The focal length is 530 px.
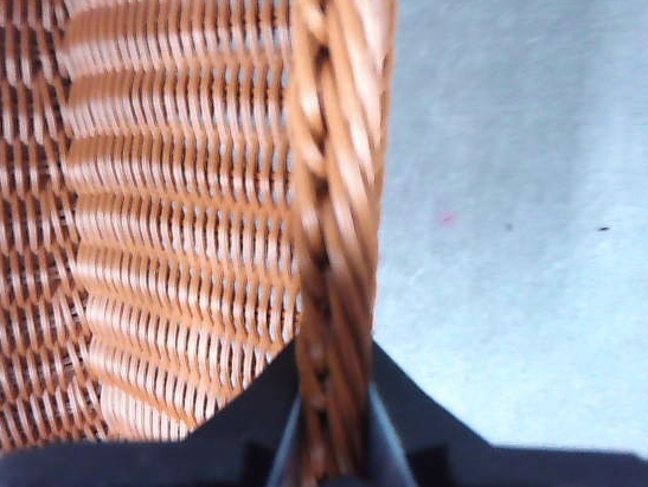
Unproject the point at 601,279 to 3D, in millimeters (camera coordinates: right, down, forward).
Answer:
(166, 21, 317)

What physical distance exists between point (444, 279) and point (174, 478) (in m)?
0.300

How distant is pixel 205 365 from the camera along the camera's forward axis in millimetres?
197

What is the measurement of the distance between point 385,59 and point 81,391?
0.732 ft

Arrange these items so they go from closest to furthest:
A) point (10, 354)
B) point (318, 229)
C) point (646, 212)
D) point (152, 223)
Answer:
point (318, 229) < point (152, 223) < point (10, 354) < point (646, 212)

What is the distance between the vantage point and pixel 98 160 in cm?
22.6

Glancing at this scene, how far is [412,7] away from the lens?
13.07 inches

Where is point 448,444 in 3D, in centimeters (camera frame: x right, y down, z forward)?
(1.8, 3.0, 7.9)

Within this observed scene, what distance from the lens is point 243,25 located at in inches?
6.82

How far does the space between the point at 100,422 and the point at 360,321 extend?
201 mm

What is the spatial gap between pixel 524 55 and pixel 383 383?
0.283m

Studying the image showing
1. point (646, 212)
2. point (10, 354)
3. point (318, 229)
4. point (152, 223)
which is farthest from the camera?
point (646, 212)

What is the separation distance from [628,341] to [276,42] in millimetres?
275

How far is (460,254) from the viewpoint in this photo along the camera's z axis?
336mm

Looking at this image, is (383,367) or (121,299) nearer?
(383,367)

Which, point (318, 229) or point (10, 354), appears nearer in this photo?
point (318, 229)

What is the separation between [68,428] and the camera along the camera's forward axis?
0.244 metres

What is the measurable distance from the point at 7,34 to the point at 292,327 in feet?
0.571

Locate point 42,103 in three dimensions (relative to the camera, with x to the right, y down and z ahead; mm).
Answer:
(-121, -60, 234)

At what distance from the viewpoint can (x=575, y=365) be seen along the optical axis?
32.4 centimetres

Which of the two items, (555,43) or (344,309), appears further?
(555,43)

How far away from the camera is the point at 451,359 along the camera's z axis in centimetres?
34.2

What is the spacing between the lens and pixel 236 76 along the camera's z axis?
6.97 inches
